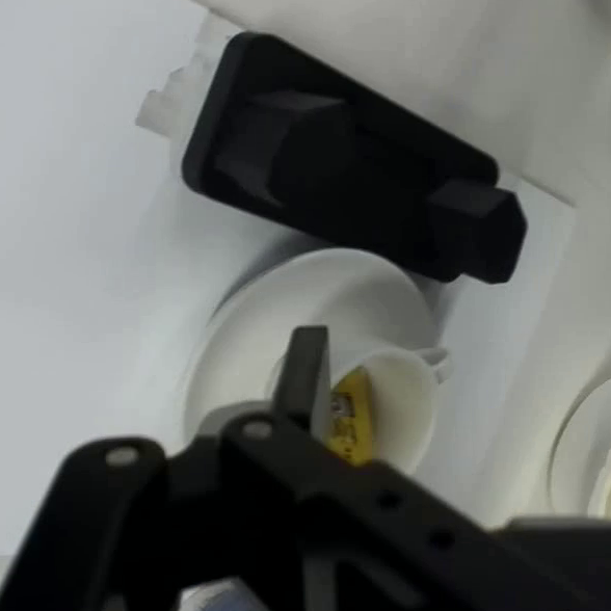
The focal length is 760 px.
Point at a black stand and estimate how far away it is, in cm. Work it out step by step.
Position in the image: (368, 167)
Edge pixels: (202, 102), (526, 225)
Size in pixels = √((526 - 202)² + (225 - 102)²) = 347 px
True size ≈ 13.5 cm
Depth = focal length · true size / size in pixels = 760 · 13.5 / 347 = 29.6 cm
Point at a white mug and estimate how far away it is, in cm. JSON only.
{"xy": [409, 396], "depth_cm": 29.4}
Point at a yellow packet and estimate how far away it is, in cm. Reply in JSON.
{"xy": [352, 418], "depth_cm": 29.4}
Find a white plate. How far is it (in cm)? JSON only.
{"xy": [316, 292], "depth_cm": 30.4}
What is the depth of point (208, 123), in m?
0.26
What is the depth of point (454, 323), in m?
0.38
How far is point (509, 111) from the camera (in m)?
0.37
